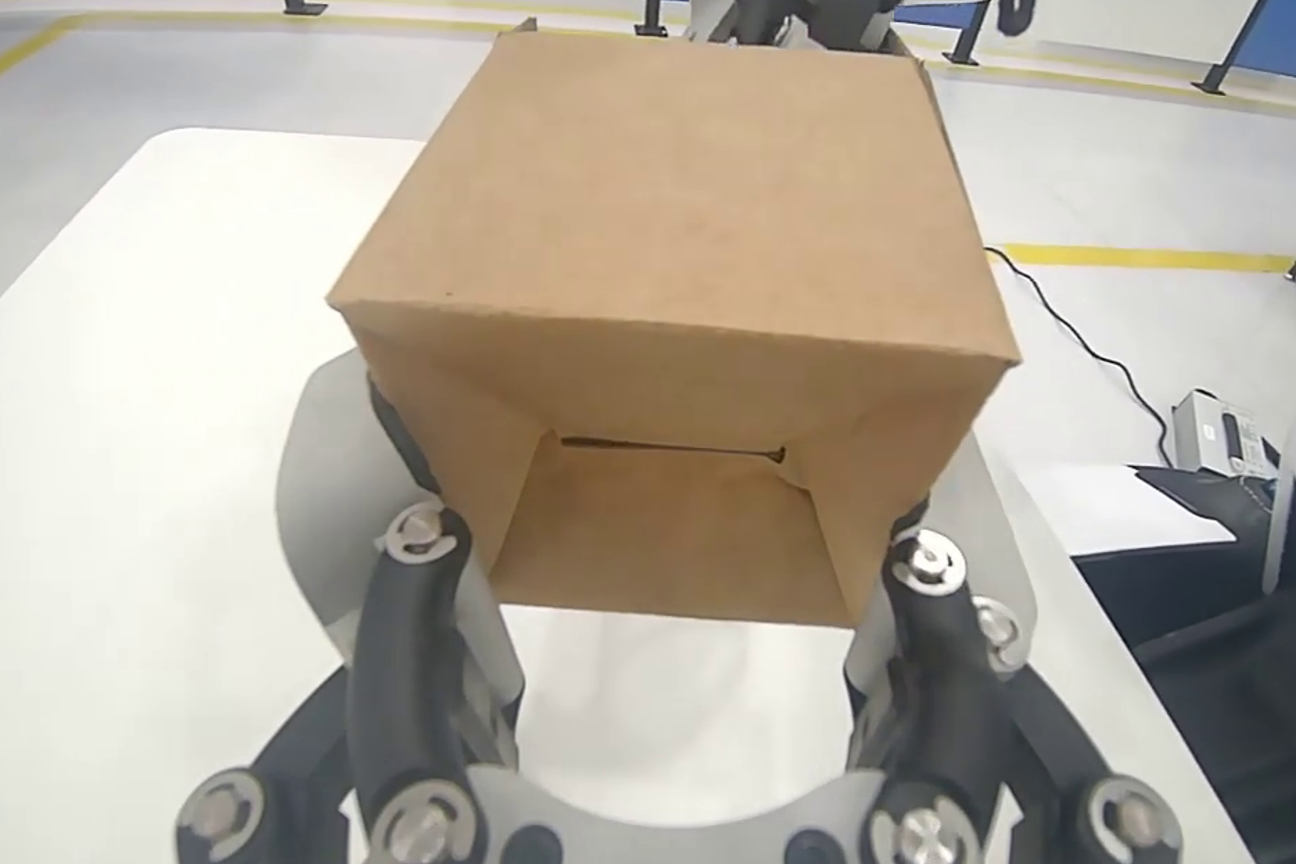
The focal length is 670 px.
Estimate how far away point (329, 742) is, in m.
0.081
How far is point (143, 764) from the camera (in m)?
0.218
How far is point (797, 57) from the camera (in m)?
0.119
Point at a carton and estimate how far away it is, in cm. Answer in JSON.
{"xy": [674, 232], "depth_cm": 8.4}
